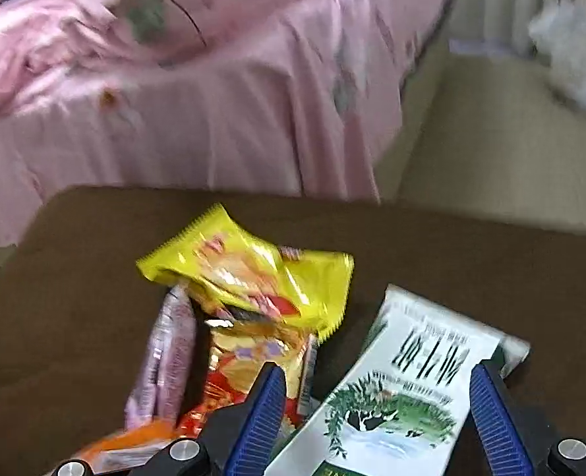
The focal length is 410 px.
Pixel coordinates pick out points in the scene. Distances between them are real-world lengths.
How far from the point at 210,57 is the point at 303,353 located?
0.913 feet

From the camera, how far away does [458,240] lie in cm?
25.6

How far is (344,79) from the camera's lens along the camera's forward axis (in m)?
0.417

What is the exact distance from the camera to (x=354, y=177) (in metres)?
0.459

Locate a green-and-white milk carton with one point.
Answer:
(376, 445)

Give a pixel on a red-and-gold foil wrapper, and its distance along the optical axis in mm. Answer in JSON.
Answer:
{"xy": [244, 359], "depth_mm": 186}

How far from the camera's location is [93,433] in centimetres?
19.3

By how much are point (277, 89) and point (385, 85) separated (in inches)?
9.13

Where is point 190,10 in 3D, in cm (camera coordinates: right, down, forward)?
(-9.4, -18.7, 29.5)

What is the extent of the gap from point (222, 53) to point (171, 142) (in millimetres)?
103

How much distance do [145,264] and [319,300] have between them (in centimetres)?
11.0

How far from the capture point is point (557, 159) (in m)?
1.042

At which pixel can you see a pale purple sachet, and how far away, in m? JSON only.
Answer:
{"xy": [165, 353], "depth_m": 0.190}

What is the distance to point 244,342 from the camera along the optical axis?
19.4 centimetres

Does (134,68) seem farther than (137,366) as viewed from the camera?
Yes

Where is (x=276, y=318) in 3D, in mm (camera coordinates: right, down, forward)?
(-9, 41, 207)

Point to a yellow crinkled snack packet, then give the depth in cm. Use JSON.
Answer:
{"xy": [250, 273], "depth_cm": 23.6}

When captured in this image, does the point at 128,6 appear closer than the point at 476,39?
Yes

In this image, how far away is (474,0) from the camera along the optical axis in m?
1.585

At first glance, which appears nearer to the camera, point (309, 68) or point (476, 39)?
point (309, 68)

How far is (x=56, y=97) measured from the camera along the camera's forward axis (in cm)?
43.3
